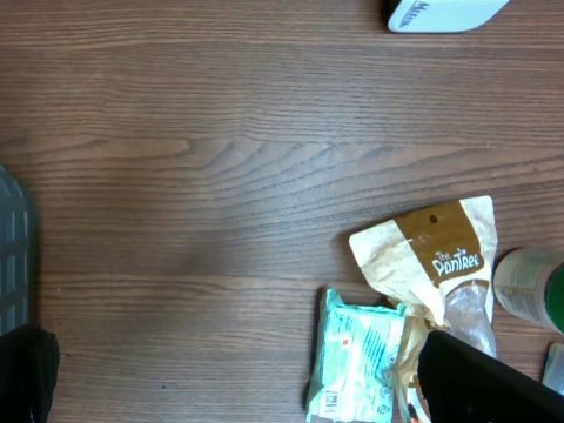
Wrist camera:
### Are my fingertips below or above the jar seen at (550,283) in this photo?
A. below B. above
A

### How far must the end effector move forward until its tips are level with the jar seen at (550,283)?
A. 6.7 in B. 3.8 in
A

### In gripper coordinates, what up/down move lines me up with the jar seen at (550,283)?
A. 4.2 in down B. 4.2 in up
A

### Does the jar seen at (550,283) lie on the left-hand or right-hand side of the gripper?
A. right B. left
A

